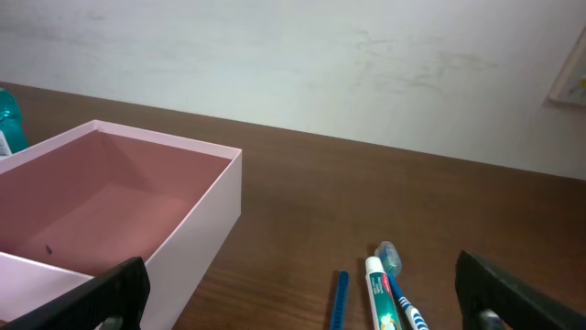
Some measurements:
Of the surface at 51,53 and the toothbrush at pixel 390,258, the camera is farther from the surface at 51,53.
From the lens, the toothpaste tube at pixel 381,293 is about 271mm away.
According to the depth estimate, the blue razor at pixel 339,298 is 281mm from the camera.
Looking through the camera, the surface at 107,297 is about 70mm away.
